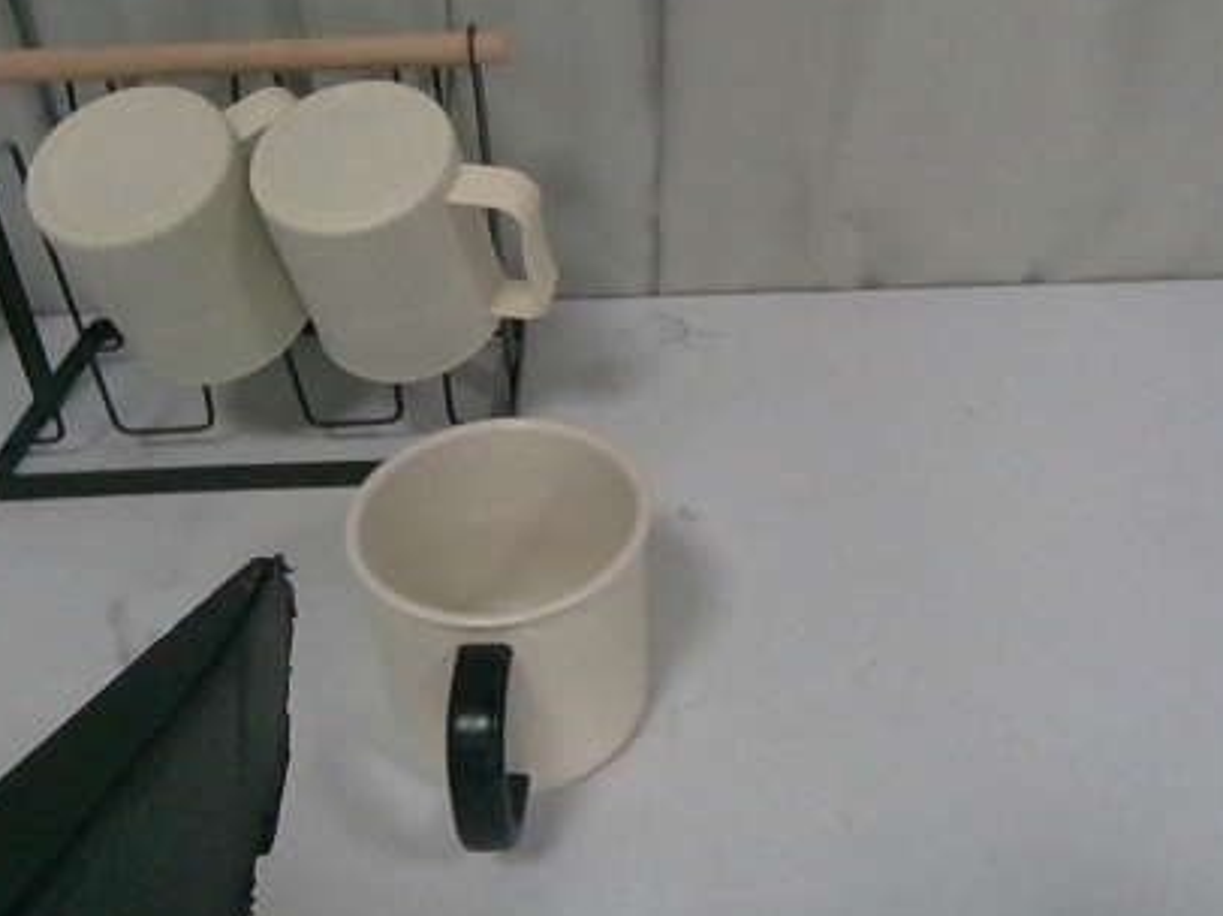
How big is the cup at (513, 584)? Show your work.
Physical span ≈ 11.9 cm
Edge pixels: (471, 426), (566, 781)
Apparent span = √((566 − 471)² + (781 − 426)²) = 367 px
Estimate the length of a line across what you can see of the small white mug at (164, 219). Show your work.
Physical span ≈ 11.4 cm
Edge pixels: (157, 85), (173, 377)
Apparent span = √((173 − 157)² + (377 − 85)²) = 292 px
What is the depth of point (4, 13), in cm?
53.2
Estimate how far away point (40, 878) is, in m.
0.065
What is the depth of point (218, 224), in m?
0.422
